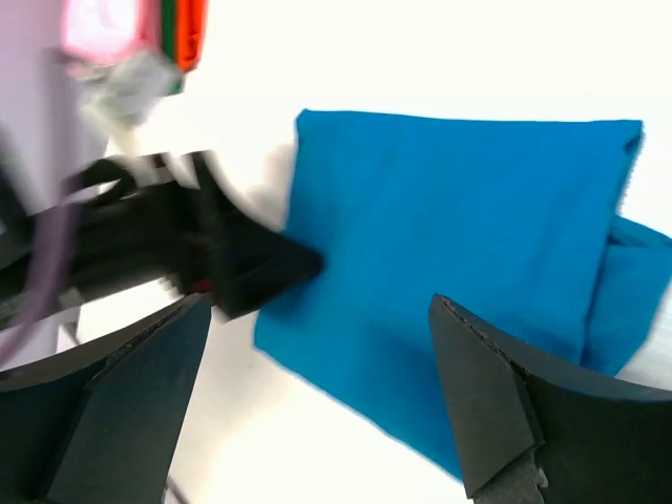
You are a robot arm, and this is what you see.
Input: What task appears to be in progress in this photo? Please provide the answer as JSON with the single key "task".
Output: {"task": "folding a piece of fabric"}
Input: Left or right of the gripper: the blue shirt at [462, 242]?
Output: Going by the photo, right.
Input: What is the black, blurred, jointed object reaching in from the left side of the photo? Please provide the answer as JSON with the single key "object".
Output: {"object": "robotic gripper"}
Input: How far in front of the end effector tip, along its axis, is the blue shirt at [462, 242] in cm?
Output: Looks like 8.5 cm.
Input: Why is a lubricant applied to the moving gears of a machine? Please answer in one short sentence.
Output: It reduces friction and wear between the gears.
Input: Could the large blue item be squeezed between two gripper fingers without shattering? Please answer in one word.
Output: Yes
